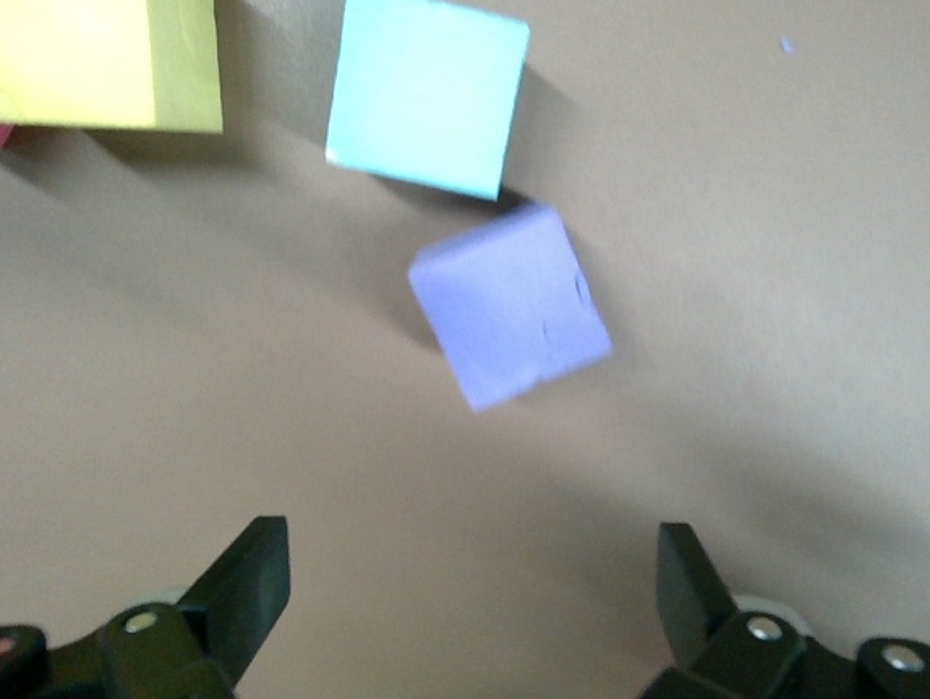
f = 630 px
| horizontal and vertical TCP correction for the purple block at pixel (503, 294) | 0.6 cm right; 6.4 cm up. |
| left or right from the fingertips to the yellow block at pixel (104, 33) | Left. |
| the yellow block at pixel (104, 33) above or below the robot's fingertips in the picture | Above. |
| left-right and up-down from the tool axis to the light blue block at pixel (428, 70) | 1.9 cm left; 14.1 cm up. |
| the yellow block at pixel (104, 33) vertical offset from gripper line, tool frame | 15.0 cm up. |
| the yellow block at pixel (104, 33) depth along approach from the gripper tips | 5.0 cm. |
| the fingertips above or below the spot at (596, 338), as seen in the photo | Below. |
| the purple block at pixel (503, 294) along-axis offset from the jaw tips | 7.4 cm. |
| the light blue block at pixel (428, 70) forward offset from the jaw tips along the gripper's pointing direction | 6.0 cm. |
